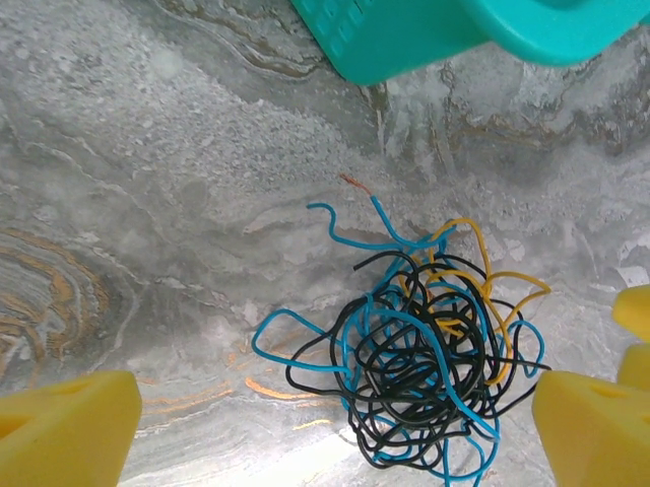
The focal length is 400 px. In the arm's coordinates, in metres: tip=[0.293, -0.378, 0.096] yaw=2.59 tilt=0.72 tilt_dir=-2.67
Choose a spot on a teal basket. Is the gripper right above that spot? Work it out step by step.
Teal basket: pixel (373, 40)
Spot straight below the gripper: (258, 356)
Error right in the image ≈ 0.028 m
Error up in the image ≈ 0.116 m
Image right, in the arm's axes = (cos(yaw), sin(yaw)) = (cos(2.59), sin(2.59)) = (-0.852, 0.524)
Image up, in the arm's axes = (-sin(yaw), cos(yaw)) = (-0.524, -0.852)
Move = error right * image right + error up * image up = 0.028 * (-0.852, 0.524) + 0.116 * (-0.524, -0.852) = (-0.085, -0.084) m
New position = tip + move = (0.293, -0.378) + (-0.085, -0.084) = (0.208, -0.462) m
Length of the move = sqrt((-0.085)^2 + (-0.084)^2) = 0.120 m
Lined up (within 0.02 m)? 0.120 >= 0.02, so no
